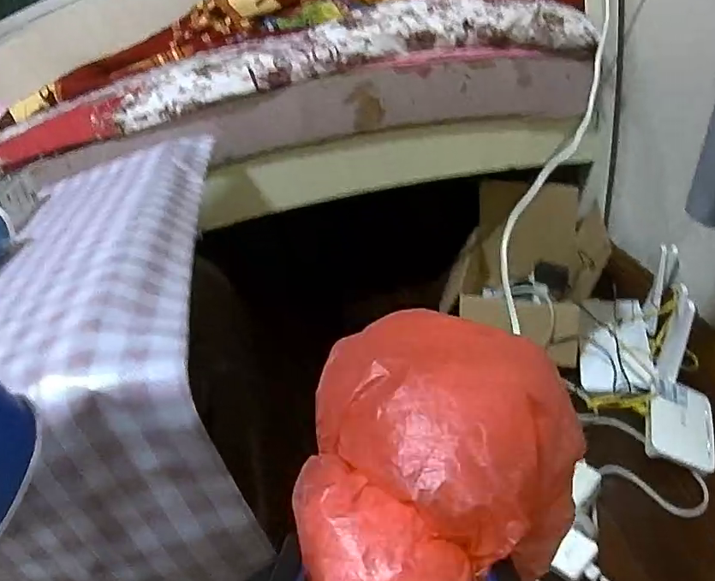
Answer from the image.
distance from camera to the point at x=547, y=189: 37in
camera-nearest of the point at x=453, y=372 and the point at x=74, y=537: The point at x=453, y=372
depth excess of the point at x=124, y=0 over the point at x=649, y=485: 47in
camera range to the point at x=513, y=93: 32in
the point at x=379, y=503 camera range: 4in
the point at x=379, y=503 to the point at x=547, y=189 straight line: 38in
